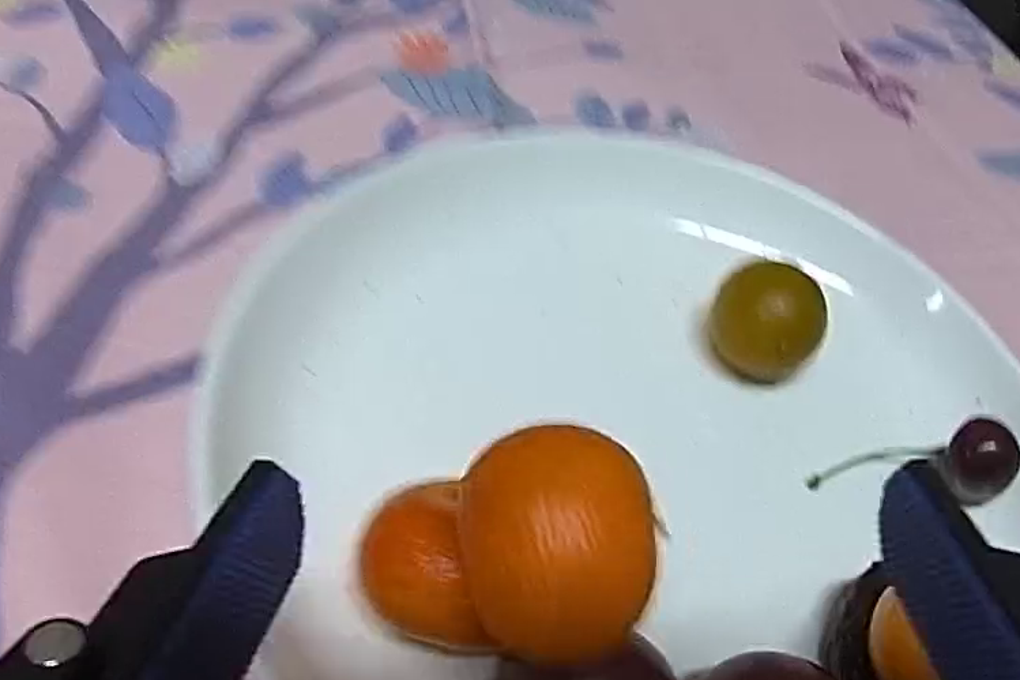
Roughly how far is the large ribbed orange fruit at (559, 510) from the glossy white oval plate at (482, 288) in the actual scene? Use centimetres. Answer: 12.4 cm.
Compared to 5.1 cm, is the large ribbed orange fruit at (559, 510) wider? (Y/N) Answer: N.
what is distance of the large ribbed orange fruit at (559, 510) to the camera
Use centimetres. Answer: 15.0 cm.
